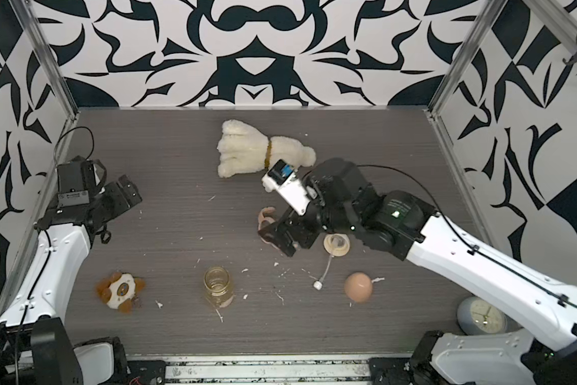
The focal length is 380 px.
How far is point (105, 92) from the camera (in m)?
1.219
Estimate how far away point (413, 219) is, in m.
0.507
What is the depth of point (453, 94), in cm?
119.4
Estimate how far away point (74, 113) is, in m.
1.247
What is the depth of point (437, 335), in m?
0.674
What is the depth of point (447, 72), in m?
1.168
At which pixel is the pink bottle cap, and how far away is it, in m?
(358, 287), 0.841 m
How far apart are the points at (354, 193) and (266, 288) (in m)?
0.434
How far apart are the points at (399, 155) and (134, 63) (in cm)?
82.4
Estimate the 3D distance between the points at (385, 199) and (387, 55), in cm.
72.1
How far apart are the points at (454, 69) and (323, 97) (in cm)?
38.6
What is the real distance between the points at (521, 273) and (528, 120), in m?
0.586
